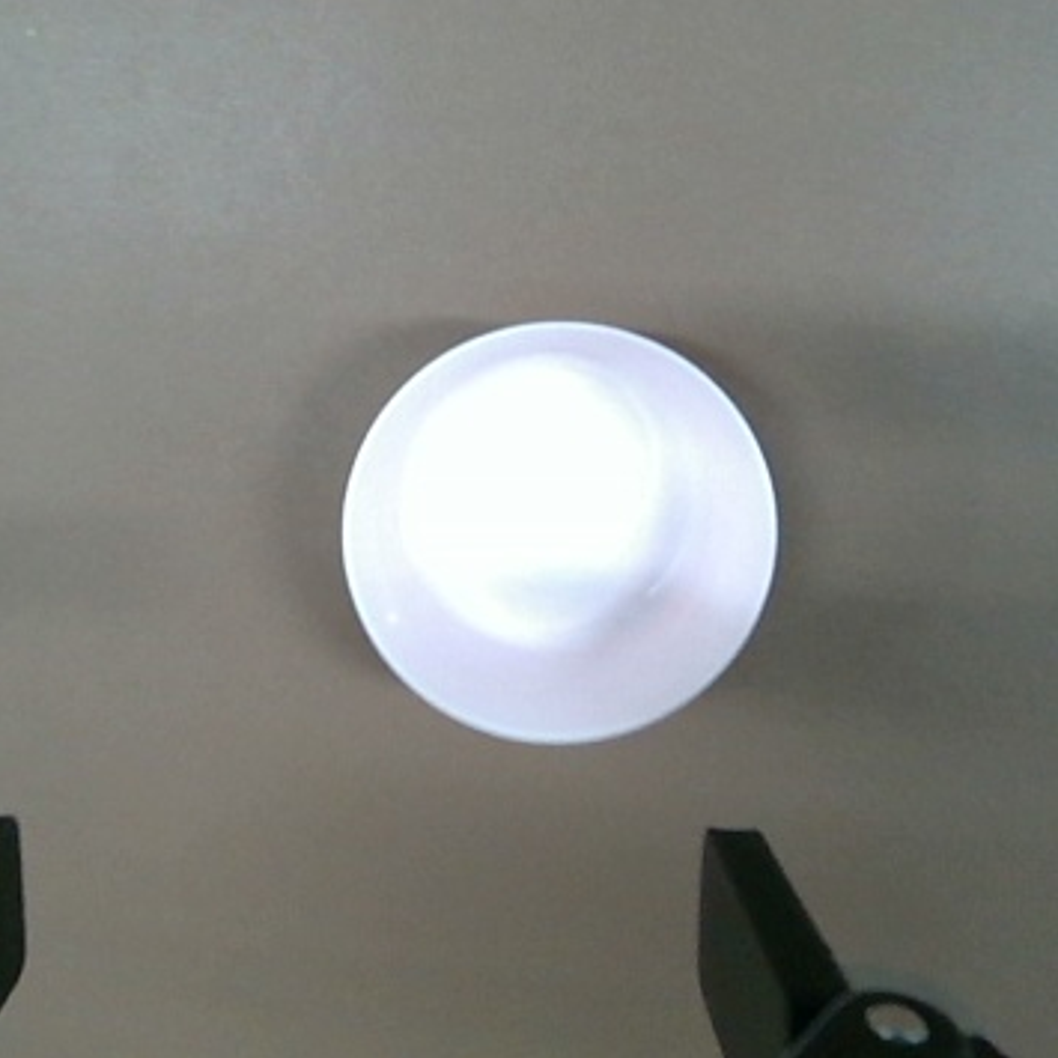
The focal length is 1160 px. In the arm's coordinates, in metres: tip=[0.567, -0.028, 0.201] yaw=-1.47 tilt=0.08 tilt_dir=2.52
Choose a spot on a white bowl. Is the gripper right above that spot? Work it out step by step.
White bowl: at (561, 505)
Spot straight below the gripper: (437, 558)
Error right in the picture ≈ 0.040 m
Error up in the picture ≈ 0.017 m
Picture right, in the arm's axes = (cos(yaw), sin(yaw)) = (cos(-1.47), sin(-1.47)) = (0.101, -0.995)
Picture up, in the arm's axes = (-sin(yaw), cos(yaw)) = (0.995, 0.101)
Move = error right · picture right + error up · picture up = 0.040 · (0.101, -0.995) + 0.017 · (0.995, 0.101) = (0.021, -0.038) m
New position = tip + move = (0.567, -0.028) + (0.021, -0.038) = (0.588, -0.066) m
Distance to move = √(0.021² + (-0.038)²) = 0.043 m
Lined up (within 0.02 m)? 0.043 ≥ 0.02, so no
